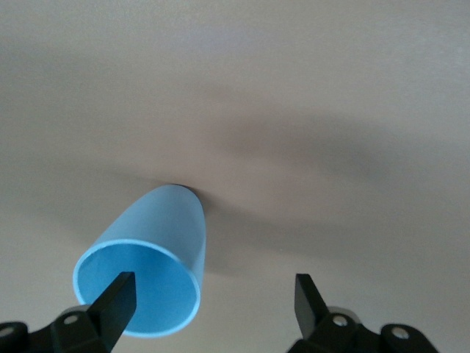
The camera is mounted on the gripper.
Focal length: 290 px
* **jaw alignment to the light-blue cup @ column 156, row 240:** left 3 cm, up 2 cm
